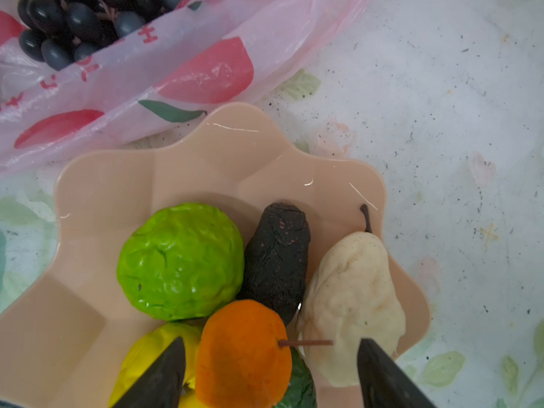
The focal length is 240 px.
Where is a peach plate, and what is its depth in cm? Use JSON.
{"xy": [53, 348], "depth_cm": 13.8}
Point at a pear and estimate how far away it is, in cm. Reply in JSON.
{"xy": [350, 307], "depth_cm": 14.0}
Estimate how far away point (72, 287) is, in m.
0.15
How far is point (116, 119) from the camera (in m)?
0.14
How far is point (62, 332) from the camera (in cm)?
14.2
